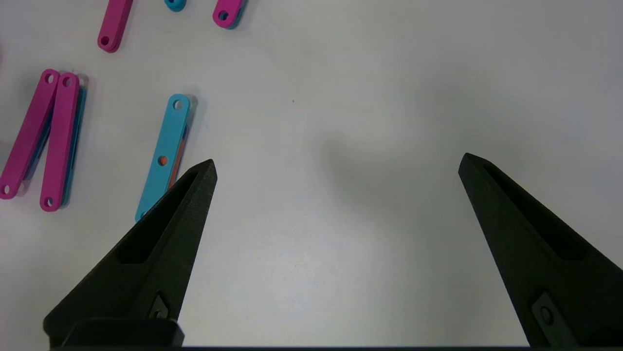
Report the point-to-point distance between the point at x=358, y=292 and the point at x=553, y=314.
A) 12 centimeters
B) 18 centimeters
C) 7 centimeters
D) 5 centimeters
B
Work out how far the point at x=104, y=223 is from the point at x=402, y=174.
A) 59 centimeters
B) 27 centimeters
B
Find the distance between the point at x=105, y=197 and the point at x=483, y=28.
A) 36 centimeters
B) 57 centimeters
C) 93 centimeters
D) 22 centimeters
A
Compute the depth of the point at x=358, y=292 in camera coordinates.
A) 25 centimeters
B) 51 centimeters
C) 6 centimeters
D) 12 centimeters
A
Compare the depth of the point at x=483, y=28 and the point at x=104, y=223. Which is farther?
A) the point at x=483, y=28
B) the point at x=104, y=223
B
